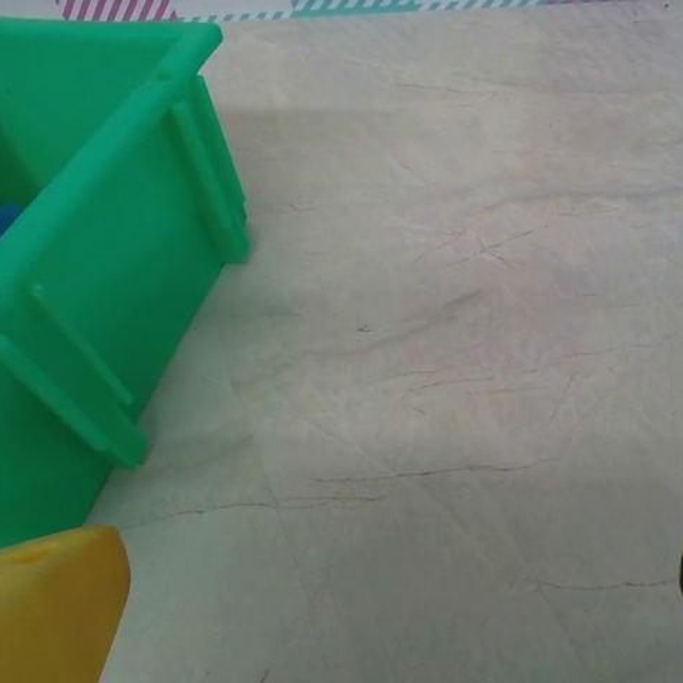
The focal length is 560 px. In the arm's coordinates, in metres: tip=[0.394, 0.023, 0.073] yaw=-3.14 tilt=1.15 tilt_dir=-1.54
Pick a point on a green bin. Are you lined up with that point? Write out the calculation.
Green bin: at (74, 256)
Spot straight below the gripper: (418, 637)
Gap right in the image ≈ -0.082 m
Gap up in the image ≈ 0.074 m
Image right, in the arm's axes = (cos(yaw), sin(yaw)) = (cos(-3.14), sin(-3.14)) = (-1.000, -0.002)
Image up, in the arm's axes = (-sin(yaw), cos(yaw)) = (0.002, -1.000)
Move = gap right × image right + gap up × image up = -0.082 × (-1.000, -0.002) + 0.074 × (0.002, -1.000) = (0.082, -0.074) m
New position = tip + move = (0.394, 0.023) + (0.082, -0.074) = (0.476, -0.051) m
Distance to move = √(0.082² + (-0.074)²) = 0.110 m
Lined up (within 0.02 m)? 0.110 ≥ 0.02, so no
